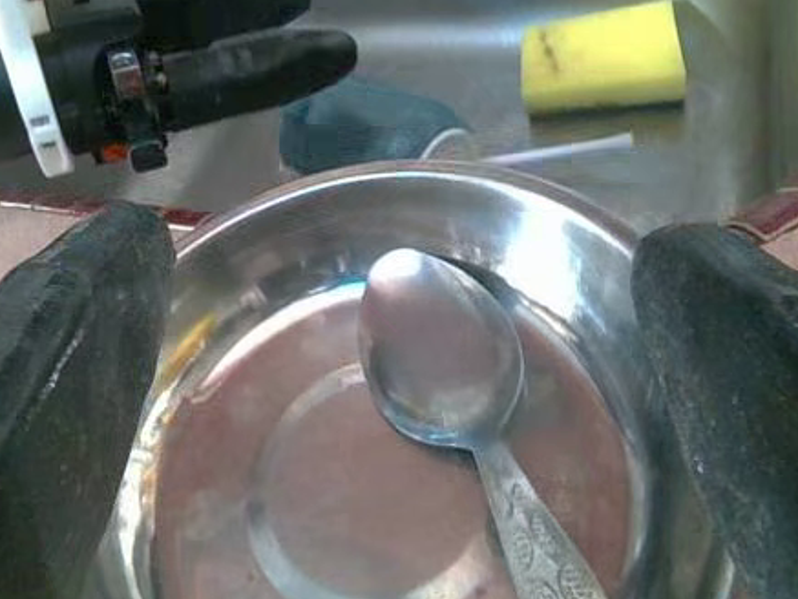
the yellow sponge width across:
9 cm
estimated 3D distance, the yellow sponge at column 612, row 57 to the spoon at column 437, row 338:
32 cm
